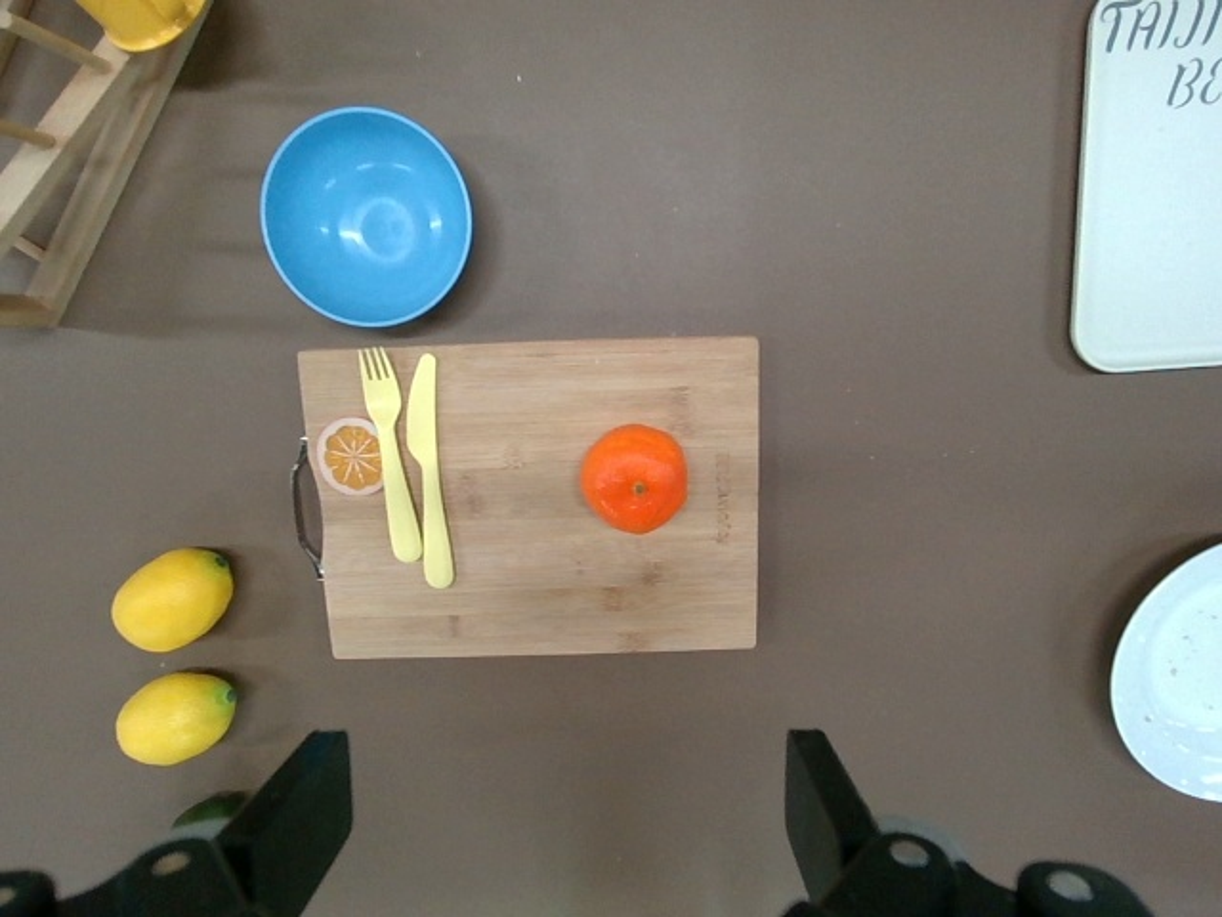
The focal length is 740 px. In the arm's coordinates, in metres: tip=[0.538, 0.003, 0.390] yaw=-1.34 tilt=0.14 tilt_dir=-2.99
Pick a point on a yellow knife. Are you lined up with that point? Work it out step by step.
Yellow knife: pixel (422, 400)
Where the gripper would land: (606, 441)
Offset right in the picture ≈ -0.132 m
Offset up in the picture ≈ 0.025 m
Picture right, in the arm's axes = (cos(yaw), sin(yaw)) = (cos(-1.34), sin(-1.34)) = (0.229, -0.973)
Picture up, in the arm's axes = (-sin(yaw), cos(yaw)) = (0.973, 0.229)
Move = offset right · picture right + offset up · picture up = -0.132 · (0.229, -0.973) + 0.025 · (0.973, 0.229) = (-0.006, 0.134) m
New position = tip + move = (0.538, 0.003) + (-0.006, 0.134) = (0.532, 0.137) m
Distance to move = √((-0.006)² + 0.134²) = 0.134 m
Lined up (within 0.02 m)? 0.134 ≥ 0.02, so no
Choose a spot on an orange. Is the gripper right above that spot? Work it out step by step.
Orange: pixel (634, 472)
Where the gripper would land: (606, 441)
Offset right in the picture ≈ 0.018 m
Offset up in the picture ≈ -0.019 m
Picture right, in the arm's axes = (cos(yaw), sin(yaw)) = (cos(-1.34), sin(-1.34)) = (0.229, -0.973)
Picture up, in the arm's axes = (-sin(yaw), cos(yaw)) = (0.973, 0.229)
Move = offset right · picture right + offset up · picture up = 0.018 · (0.229, -0.973) + (-0.019) · (0.973, 0.229) = (-0.014, -0.022) m
New position = tip + move = (0.538, 0.003) + (-0.014, -0.022) = (0.524, -0.019) m
Distance to move = √((-0.014)² + (-0.022)²) = 0.026 m
Lined up (within 0.02 m)? 0.026 ≥ 0.02, so no
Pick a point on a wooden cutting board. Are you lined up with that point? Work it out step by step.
Wooden cutting board: pixel (548, 581)
Where the gripper would land: (606, 441)
Offset right in the picture ≈ -0.048 m
Offset up in the picture ≈ -0.115 m
Picture right, in the arm's axes = (cos(yaw), sin(yaw)) = (cos(-1.34), sin(-1.34)) = (0.229, -0.973)
Picture up, in the arm's axes = (-sin(yaw), cos(yaw)) = (0.973, 0.229)
Move = offset right · picture right + offset up · picture up = -0.048 · (0.229, -0.973) + (-0.115) · (0.973, 0.229) = (-0.123, 0.020) m
New position = tip + move = (0.538, 0.003) + (-0.123, 0.020) = (0.415, 0.023) m
Distance to move = √((-0.123)² + 0.020²) = 0.125 m
Lined up (within 0.02 m)? 0.125 ≥ 0.02, so no
